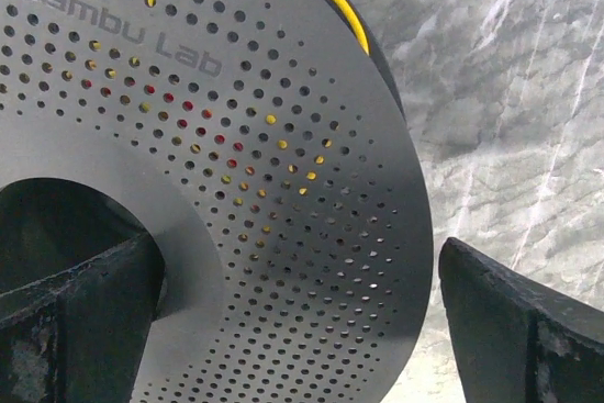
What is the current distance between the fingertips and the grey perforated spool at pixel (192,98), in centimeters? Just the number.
6.1

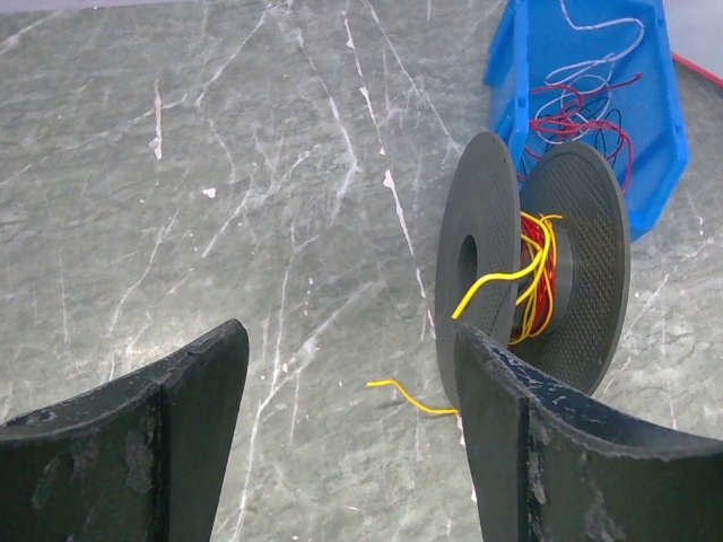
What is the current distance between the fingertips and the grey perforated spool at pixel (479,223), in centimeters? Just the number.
20.3

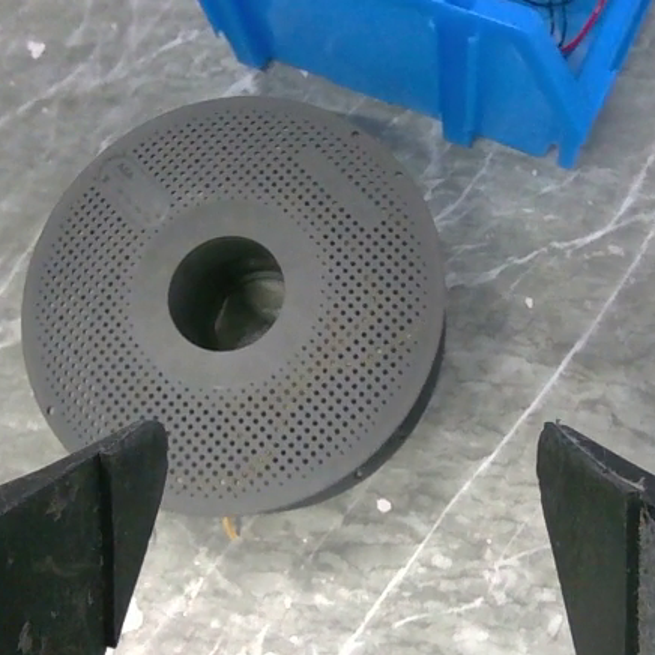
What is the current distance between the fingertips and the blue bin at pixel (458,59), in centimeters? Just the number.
21.4

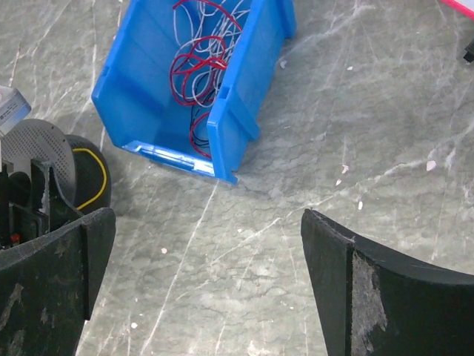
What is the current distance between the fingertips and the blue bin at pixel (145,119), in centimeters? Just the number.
28.1

